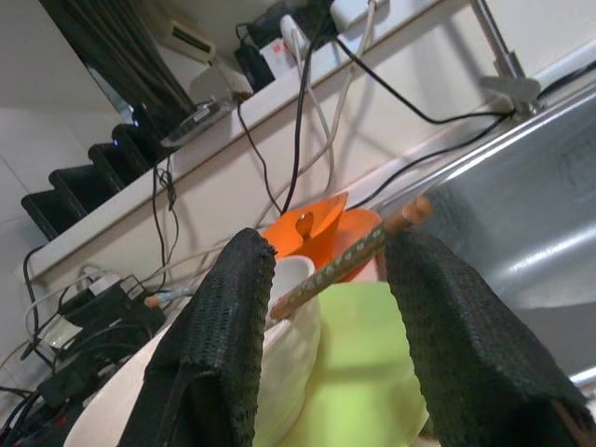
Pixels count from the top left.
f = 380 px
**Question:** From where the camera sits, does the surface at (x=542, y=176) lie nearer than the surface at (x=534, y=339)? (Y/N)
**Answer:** N.

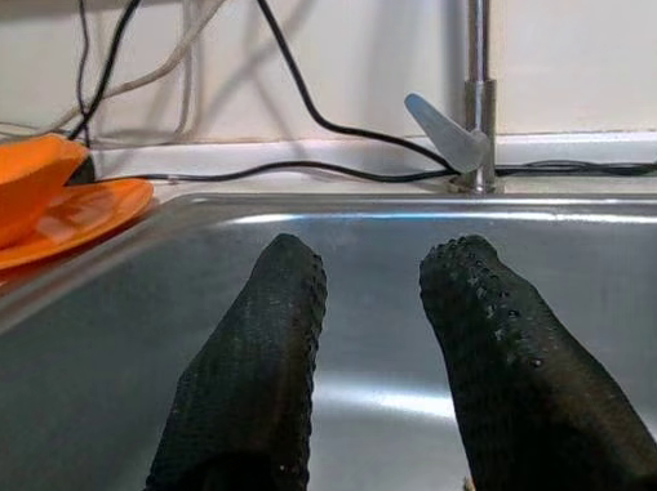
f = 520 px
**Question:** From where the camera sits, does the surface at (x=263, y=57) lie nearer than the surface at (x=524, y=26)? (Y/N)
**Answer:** N.

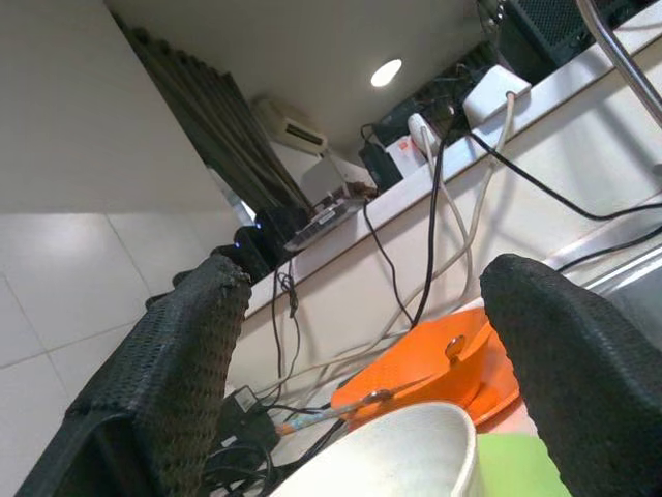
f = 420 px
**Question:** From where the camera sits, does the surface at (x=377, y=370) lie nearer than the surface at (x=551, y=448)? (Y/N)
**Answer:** N.

